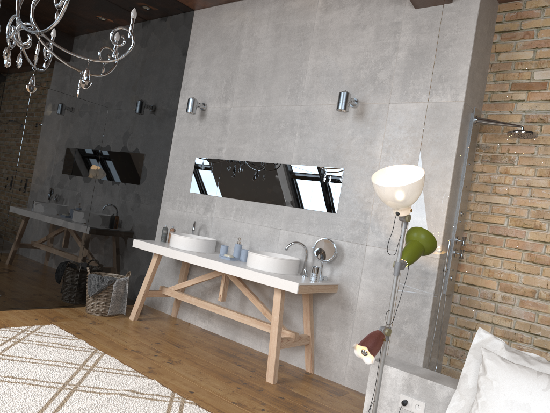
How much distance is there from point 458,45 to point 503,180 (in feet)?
2.82

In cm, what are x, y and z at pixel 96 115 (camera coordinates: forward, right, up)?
(464, -174, 88)

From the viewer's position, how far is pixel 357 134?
3896 millimetres

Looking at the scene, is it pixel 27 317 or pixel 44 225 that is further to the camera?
pixel 44 225

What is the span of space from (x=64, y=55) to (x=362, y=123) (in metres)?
2.76

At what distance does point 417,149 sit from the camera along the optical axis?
3562mm

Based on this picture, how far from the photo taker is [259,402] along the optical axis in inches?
122

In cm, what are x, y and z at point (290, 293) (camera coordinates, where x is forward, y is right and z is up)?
(411, 14, -75)

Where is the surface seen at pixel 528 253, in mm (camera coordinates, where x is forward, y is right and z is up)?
(2452, 1307, -242)

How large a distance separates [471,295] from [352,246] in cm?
129

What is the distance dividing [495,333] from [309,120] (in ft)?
7.82

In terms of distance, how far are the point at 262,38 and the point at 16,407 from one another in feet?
12.1

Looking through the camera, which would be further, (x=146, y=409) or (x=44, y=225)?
(x=44, y=225)

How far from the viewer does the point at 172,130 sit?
5358mm

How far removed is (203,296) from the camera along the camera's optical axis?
15.6 feet

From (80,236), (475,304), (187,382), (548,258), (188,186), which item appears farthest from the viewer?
(188,186)

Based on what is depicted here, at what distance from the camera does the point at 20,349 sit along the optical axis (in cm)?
329

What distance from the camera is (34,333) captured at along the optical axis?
368 centimetres

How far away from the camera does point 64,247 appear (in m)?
4.54

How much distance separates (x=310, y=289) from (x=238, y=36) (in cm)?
281

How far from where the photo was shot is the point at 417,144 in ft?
11.7

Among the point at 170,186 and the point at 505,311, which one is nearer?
the point at 505,311

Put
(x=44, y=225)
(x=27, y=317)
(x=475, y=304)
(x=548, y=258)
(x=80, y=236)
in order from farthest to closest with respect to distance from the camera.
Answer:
(x=80, y=236) → (x=44, y=225) → (x=27, y=317) → (x=475, y=304) → (x=548, y=258)
